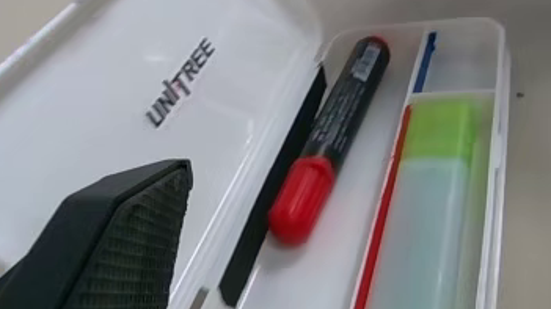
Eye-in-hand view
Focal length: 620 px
Before I do anything, I need to know how wide the red marker at pixel (310, 182) is. I need it in mm.
=> 16
Estimate the camera's range to the red marker at pixel (310, 182). I need it in mm.
=> 239
